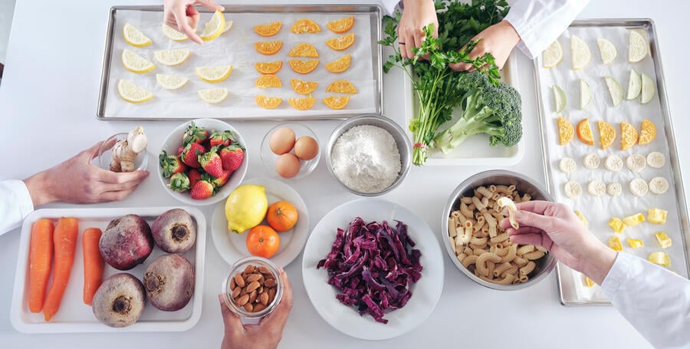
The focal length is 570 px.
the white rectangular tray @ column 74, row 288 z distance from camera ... 39.6 in
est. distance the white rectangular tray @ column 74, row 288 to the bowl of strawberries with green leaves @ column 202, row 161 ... 12.9 in
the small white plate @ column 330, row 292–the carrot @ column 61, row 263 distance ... 18.7 in
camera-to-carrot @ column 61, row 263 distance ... 39.1 in
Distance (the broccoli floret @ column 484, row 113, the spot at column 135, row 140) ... 24.6 in
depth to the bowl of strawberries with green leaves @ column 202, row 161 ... 38.5 in
